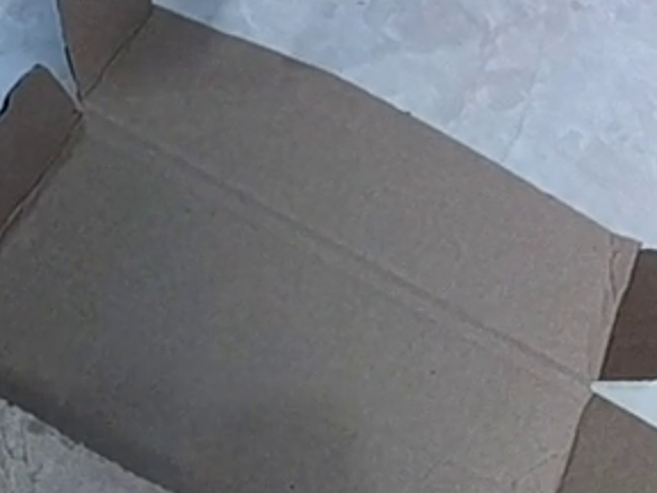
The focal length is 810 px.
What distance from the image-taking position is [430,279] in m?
0.235

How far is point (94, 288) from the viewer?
0.660 ft

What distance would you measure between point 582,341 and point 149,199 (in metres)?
0.136

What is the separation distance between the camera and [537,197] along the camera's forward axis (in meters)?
0.260

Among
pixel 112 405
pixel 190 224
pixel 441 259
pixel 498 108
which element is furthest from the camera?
pixel 498 108

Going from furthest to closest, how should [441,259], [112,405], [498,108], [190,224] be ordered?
[498,108]
[441,259]
[190,224]
[112,405]

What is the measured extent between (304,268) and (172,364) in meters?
0.047

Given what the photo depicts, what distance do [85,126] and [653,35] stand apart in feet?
0.796

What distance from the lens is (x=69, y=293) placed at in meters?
0.198

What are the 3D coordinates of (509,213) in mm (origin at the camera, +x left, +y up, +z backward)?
(-58, 10, -253)

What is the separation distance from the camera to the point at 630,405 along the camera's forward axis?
9.50 inches

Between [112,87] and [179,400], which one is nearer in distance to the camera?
[179,400]

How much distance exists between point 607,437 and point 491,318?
51mm

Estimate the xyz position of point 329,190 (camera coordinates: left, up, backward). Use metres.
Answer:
(0.000, 0.016, -0.237)

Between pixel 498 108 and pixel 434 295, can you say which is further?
pixel 498 108

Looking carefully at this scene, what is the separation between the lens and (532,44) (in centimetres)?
29.5

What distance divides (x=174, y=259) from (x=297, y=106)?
0.066m

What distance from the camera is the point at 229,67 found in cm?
24.3

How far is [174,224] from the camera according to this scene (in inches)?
8.49

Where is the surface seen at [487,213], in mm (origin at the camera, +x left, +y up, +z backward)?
(-50, 10, -250)

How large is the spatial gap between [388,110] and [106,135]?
91mm

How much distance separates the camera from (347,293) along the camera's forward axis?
22.4 cm

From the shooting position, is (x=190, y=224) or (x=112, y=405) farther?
(x=190, y=224)
